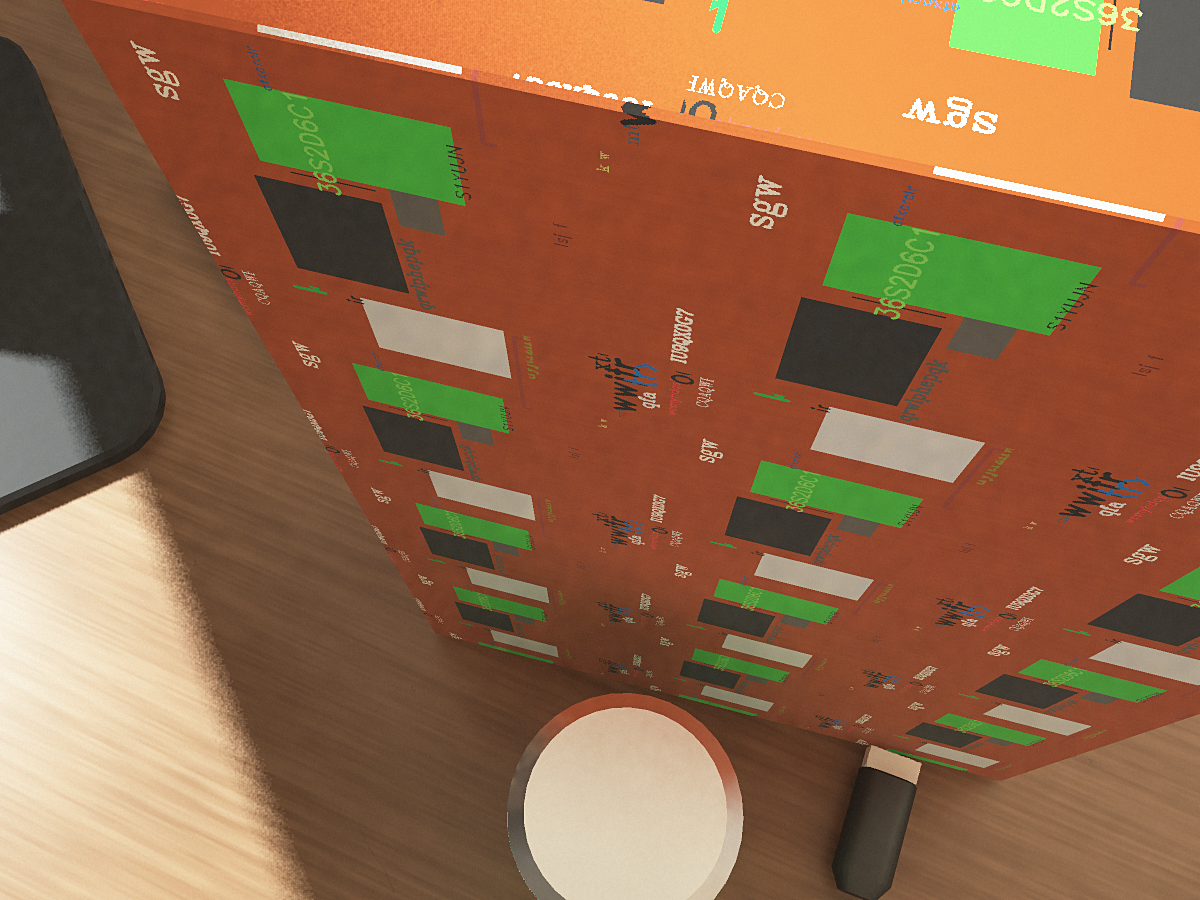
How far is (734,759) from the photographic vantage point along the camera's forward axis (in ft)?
1.265

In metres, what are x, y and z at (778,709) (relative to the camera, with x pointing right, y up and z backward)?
(0.058, -0.084, -0.369)

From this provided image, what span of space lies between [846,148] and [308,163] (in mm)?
67

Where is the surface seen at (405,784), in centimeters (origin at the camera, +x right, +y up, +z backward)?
(-6.5, -11.3, -38.3)

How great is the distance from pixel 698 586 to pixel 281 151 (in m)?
0.156

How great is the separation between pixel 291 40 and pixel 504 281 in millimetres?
45

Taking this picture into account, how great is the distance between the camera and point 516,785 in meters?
0.256

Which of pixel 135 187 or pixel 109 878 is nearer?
pixel 109 878

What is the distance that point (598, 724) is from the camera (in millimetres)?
258

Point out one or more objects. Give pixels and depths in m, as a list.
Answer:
- plug (875, 824): 0.365 m

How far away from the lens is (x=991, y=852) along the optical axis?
0.374 meters

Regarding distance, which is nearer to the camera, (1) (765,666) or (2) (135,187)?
(1) (765,666)

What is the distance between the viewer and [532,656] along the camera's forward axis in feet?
1.294

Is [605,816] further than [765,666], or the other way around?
[765,666]

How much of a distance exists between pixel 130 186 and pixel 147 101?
0.371 meters

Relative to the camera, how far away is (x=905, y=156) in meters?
0.114

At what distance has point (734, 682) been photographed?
1.146 feet

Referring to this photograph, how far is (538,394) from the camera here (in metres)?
0.188
